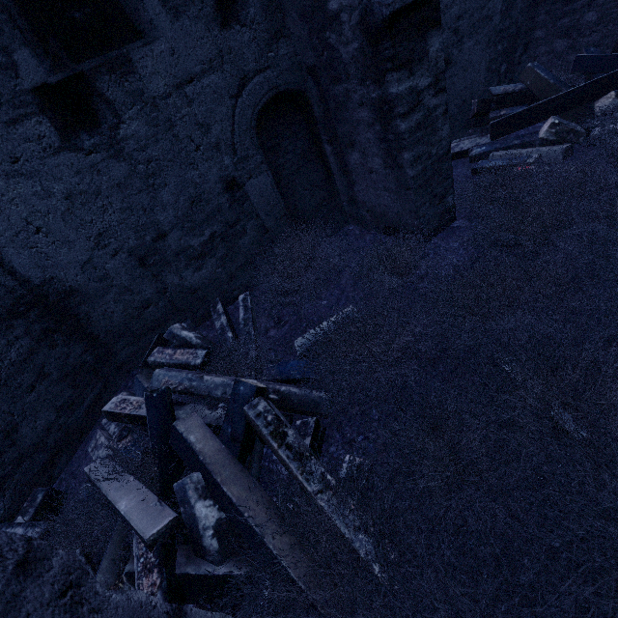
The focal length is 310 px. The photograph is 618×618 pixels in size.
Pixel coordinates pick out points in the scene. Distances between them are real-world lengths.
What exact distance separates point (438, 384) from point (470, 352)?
45 cm

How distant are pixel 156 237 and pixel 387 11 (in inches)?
119

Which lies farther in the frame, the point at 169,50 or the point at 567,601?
the point at 169,50

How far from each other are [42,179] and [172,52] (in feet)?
5.71

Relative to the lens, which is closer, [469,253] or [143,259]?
[469,253]

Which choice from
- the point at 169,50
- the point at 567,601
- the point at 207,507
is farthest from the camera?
the point at 169,50

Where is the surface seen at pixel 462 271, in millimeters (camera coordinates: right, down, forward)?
(1269, -308, 2562)

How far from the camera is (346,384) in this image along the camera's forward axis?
2.32m

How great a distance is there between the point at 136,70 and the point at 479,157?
4600 mm

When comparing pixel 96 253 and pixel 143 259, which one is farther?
pixel 143 259

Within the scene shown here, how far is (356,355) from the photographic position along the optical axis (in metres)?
2.33

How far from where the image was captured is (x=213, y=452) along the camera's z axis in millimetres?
2025

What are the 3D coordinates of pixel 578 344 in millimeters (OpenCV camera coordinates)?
(1600, 209, 1832)

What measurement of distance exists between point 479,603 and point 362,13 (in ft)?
12.7

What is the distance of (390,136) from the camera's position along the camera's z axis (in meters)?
3.10

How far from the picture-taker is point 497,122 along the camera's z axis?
4.54m

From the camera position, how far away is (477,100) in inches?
190

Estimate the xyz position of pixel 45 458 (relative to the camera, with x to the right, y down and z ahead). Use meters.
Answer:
(-2.59, 1.47, 3.04)

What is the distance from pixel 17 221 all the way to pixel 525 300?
447 centimetres

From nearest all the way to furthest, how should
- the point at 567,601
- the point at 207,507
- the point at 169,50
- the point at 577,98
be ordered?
the point at 567,601 < the point at 207,507 < the point at 169,50 < the point at 577,98

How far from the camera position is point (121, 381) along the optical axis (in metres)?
3.89

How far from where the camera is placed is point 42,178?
2.90 meters

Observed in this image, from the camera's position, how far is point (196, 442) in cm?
205
